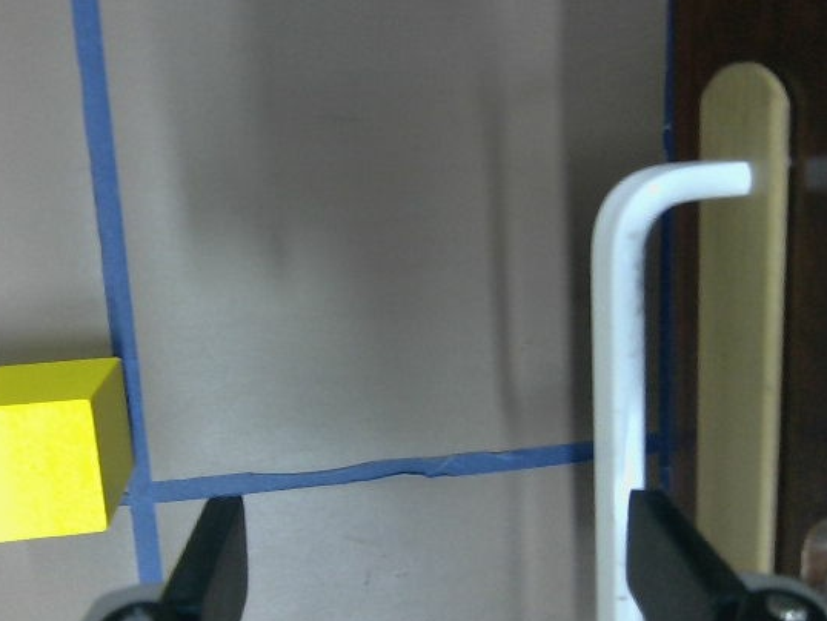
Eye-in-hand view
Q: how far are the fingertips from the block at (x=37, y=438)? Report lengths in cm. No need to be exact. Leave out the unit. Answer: 16
